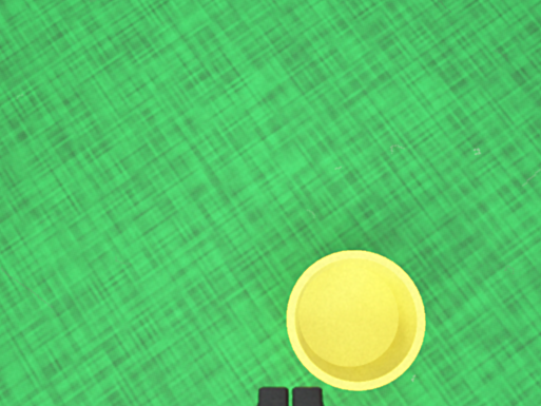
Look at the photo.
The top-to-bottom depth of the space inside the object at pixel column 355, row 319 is 20 millimetres.
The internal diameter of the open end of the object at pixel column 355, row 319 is 42 millimetres.
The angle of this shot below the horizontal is 80°.
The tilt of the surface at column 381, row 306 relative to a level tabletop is 0°.
